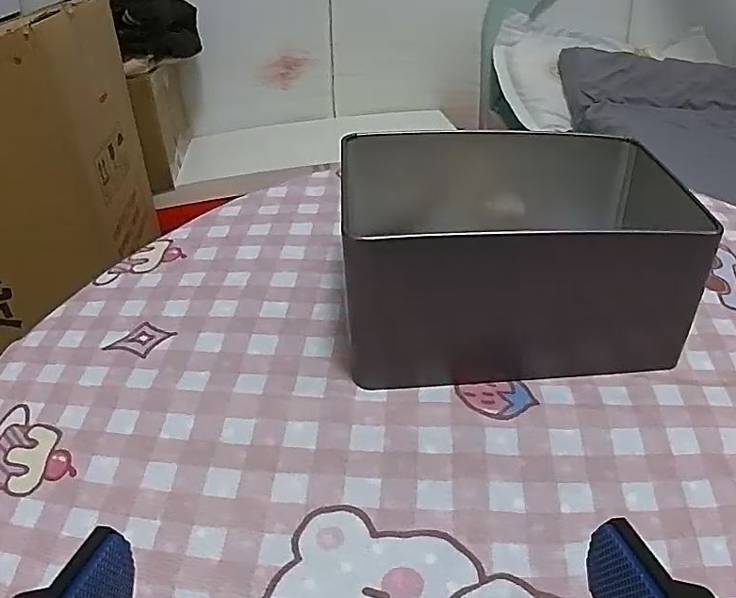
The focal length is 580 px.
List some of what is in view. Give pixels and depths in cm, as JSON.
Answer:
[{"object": "pink checked worktop", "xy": [264, 444], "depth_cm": 20.1}, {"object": "dark rectangular metal tin", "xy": [515, 272], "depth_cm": 19.3}]

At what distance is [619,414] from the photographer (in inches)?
8.07

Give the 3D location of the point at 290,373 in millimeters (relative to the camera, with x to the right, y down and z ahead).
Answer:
(-31, 30, 230)

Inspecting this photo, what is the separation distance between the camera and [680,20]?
1308mm

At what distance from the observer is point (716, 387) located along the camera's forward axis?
0.703ft

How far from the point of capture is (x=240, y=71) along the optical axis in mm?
1307

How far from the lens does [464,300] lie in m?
0.20

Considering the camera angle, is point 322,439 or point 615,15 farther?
point 615,15

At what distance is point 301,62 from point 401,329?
4.159 feet

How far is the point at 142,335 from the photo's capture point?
0.829 ft

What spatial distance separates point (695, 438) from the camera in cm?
19.3

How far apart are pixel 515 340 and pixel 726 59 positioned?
169.9 centimetres

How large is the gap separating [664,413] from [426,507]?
10.4 cm

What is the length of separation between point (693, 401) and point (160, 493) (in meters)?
0.21

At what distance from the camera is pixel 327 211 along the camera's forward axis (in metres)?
0.34

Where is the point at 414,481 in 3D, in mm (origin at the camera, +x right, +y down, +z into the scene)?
(15, 60, 187)

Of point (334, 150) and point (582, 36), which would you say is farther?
point (582, 36)

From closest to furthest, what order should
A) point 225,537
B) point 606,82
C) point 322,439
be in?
1. point 225,537
2. point 322,439
3. point 606,82
